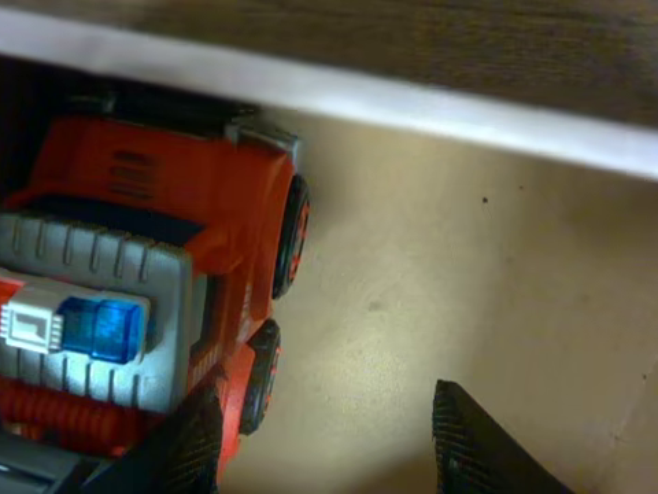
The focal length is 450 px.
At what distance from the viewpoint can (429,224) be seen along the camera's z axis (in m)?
0.136

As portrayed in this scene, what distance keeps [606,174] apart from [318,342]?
0.100 m

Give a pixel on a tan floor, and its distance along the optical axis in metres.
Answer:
(483, 235), 0.137 metres

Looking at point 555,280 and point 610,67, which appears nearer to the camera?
point 610,67

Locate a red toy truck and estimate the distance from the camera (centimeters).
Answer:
[115,275], 7.9 centimeters

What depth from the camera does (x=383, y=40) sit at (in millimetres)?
119

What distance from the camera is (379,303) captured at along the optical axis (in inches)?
5.65

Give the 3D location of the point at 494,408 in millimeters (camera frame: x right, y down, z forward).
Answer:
(56, 54, 152)

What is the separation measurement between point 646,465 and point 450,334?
0.084 metres

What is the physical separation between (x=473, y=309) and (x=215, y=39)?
0.364 feet

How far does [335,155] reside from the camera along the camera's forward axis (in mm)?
132

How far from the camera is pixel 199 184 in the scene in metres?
0.097

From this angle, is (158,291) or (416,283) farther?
(416,283)

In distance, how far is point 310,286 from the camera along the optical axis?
14.3 cm

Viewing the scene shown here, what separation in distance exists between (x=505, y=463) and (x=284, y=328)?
3.63 inches

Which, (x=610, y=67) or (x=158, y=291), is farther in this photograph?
(x=610, y=67)

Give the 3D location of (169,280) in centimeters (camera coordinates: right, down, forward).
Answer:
(-2.9, 0.6, 7.9)

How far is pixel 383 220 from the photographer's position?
0.448ft

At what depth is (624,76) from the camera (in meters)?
0.119
